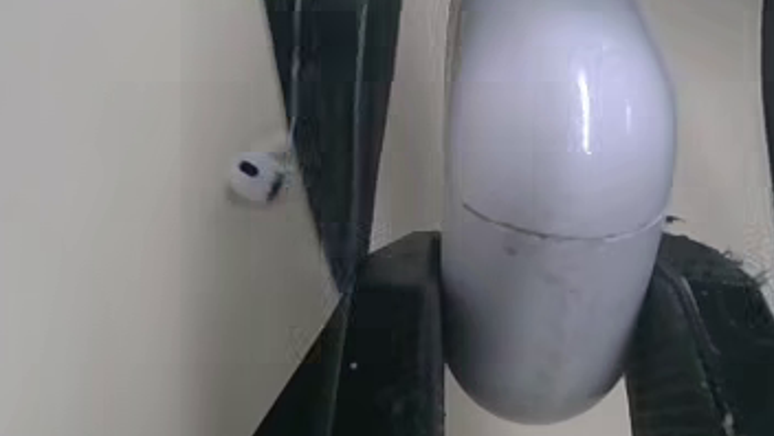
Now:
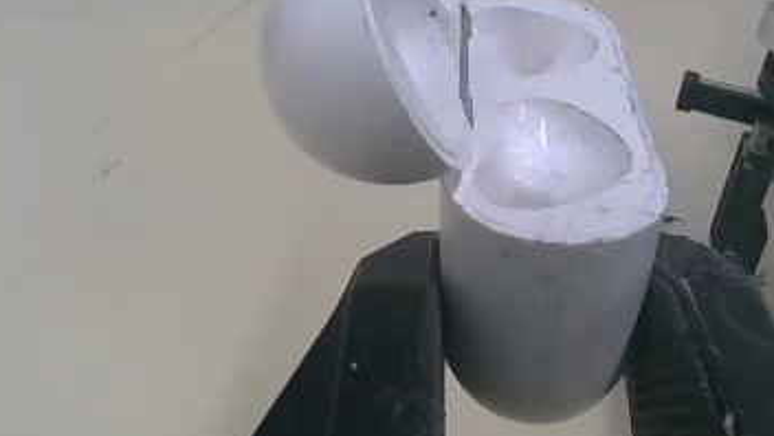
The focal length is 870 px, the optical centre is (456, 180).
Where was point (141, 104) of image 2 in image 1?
out of view
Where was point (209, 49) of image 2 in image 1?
out of view
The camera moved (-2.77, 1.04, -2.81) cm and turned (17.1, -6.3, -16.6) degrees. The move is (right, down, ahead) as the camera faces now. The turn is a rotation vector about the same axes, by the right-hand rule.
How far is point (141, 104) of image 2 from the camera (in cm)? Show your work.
In image 1: out of view, so can't triangulate
Estimated depth ≈ 38.4 cm
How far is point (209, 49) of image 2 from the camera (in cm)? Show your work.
In image 1: out of view, so can't triangulate
Estimated depth ≈ 43.9 cm
